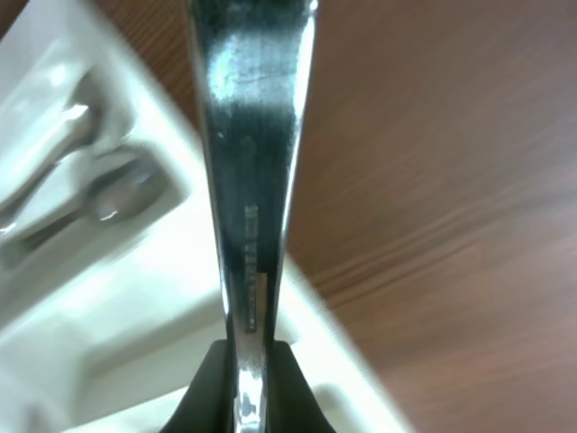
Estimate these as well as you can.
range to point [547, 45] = 0.188 m
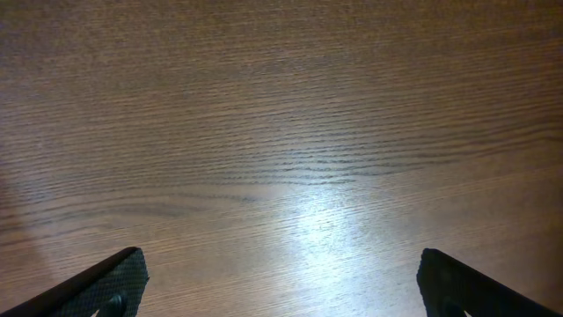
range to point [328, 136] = 0.197 m
